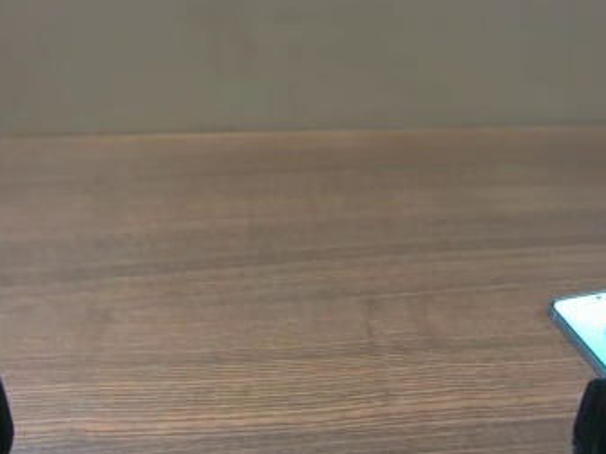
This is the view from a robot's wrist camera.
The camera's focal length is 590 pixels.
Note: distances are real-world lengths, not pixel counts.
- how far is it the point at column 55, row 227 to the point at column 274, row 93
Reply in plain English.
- The point at column 55, row 227 and the point at column 274, row 93 sit about 255 millimeters from each other.
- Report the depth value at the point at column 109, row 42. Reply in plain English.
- In this image, the depth of the point at column 109, row 42 is roughly 556 millimeters.
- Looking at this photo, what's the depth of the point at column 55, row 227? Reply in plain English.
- In camera coordinates, the point at column 55, row 227 has a depth of 457 millimeters.
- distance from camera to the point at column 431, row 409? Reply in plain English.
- The estimated depth of the point at column 431, row 409 from the camera is 311 millimeters.
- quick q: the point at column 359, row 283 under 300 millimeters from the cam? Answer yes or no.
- no
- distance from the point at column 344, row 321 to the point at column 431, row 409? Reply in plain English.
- Straight-line distance, the point at column 344, row 321 to the point at column 431, row 409: 81 millimeters.
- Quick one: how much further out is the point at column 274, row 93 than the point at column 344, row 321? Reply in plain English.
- Relative to the camera, the point at column 274, row 93 is deeper than the point at column 344, row 321 by 227 millimeters.
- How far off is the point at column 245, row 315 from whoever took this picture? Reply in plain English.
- From the lens, the point at column 245, row 315 is about 372 millimeters away.
